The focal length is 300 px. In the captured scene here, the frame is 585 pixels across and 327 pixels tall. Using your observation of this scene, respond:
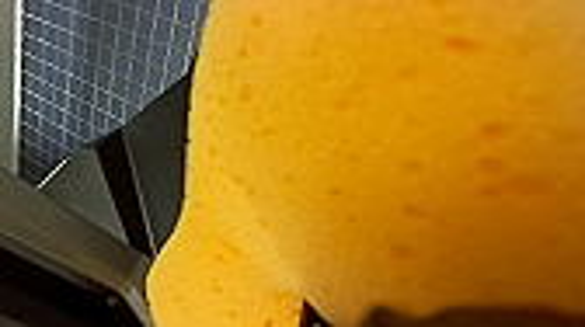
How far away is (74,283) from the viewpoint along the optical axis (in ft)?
0.690

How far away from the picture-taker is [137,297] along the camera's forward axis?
0.226m

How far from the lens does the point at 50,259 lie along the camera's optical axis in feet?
0.646

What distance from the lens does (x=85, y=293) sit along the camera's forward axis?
216 millimetres

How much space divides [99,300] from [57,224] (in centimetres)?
6.5

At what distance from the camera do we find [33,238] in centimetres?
19.0

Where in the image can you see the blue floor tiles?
(106,71)

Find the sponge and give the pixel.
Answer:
(391, 147)

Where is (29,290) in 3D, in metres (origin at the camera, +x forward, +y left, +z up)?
(0.194, 0.164, -0.080)

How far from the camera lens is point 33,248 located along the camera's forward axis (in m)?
0.191

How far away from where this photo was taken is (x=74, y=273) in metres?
0.207

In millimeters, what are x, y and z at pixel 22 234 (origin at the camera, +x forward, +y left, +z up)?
(187, 162, -43)

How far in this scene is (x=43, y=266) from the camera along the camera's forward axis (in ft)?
0.645
